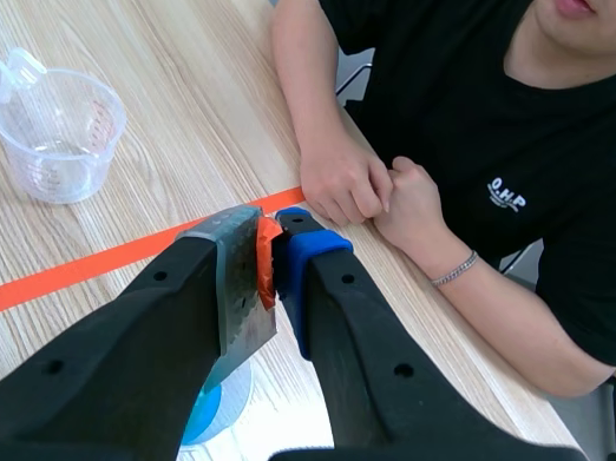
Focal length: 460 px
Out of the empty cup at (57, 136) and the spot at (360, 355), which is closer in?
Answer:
spot at (360, 355)
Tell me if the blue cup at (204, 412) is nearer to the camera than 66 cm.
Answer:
yes
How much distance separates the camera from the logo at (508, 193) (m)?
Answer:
0.575
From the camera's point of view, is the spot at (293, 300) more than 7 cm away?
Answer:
yes
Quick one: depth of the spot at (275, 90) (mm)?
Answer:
610
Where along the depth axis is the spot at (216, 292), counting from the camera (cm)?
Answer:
10.6
